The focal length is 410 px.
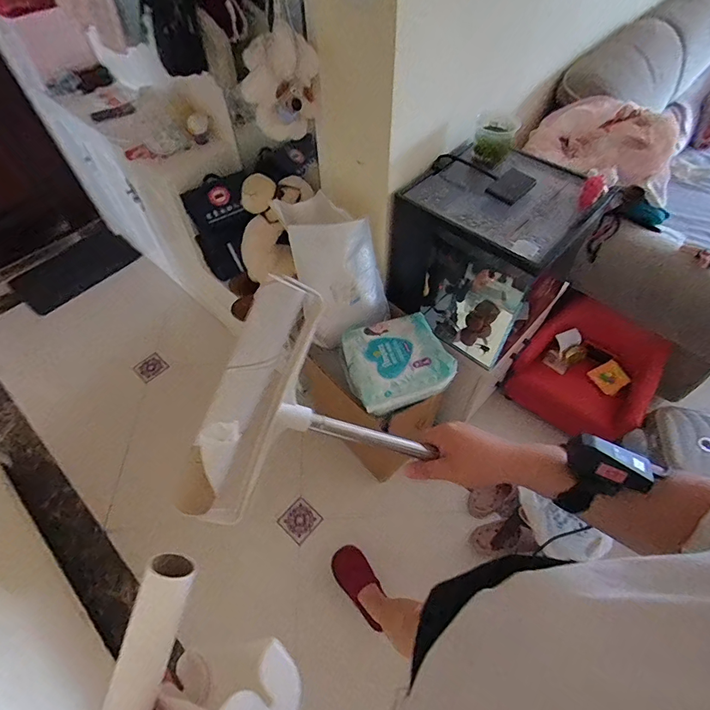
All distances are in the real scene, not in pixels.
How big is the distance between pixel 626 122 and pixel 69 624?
7.292ft

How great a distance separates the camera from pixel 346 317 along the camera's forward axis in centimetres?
120.3

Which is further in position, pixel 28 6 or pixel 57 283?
pixel 57 283

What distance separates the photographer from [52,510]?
4.698 ft

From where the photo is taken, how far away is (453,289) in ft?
4.19

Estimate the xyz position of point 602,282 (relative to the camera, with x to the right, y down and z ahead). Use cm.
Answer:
(89.1, -26.2, 146.3)

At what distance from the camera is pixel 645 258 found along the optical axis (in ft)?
4.53

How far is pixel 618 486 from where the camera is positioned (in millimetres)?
373

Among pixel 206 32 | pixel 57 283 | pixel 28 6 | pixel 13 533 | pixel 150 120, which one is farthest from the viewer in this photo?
pixel 57 283

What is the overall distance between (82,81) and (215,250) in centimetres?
113.3

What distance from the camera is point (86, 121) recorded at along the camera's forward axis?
160.7cm

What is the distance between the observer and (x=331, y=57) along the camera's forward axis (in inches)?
33.61

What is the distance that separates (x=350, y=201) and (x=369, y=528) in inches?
43.92

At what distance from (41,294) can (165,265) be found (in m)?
0.65

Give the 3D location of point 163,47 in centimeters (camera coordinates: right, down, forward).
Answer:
(-50.0, -80.3, 105.9)

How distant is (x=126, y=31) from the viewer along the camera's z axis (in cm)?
109.3

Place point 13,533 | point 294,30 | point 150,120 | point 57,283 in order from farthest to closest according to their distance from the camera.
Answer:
point 57,283
point 150,120
point 13,533
point 294,30

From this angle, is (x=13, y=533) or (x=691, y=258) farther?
(x=691, y=258)

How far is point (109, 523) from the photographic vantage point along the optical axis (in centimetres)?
148.1

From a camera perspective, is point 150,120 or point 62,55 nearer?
point 150,120

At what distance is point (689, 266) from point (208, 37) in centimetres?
162.9

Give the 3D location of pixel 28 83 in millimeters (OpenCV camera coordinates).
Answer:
(-1477, -1228, 1833)

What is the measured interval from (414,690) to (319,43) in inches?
43.38
